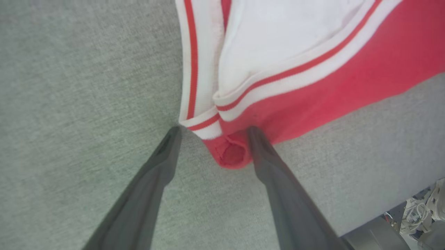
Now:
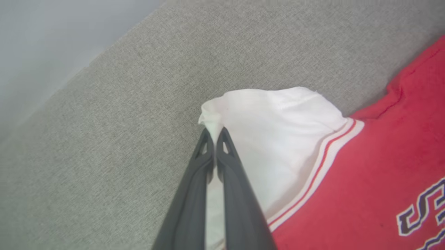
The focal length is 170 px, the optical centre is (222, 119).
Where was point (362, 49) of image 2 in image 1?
out of view
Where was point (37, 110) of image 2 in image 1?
out of view
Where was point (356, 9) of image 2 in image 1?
out of view
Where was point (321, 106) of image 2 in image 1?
out of view
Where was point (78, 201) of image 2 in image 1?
out of view
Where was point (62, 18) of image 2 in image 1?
out of view
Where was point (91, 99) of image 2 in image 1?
out of view
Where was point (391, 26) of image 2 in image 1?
out of view
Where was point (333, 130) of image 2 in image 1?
out of view
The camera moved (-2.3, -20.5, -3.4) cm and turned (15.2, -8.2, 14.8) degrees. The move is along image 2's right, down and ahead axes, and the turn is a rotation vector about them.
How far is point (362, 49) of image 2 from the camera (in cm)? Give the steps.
In image 1: out of view, so can't triangulate
Estimated depth ≈ 16.4 cm
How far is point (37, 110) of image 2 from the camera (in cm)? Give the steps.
In image 1: out of view, so can't triangulate
Estimated depth ≈ 17.3 cm
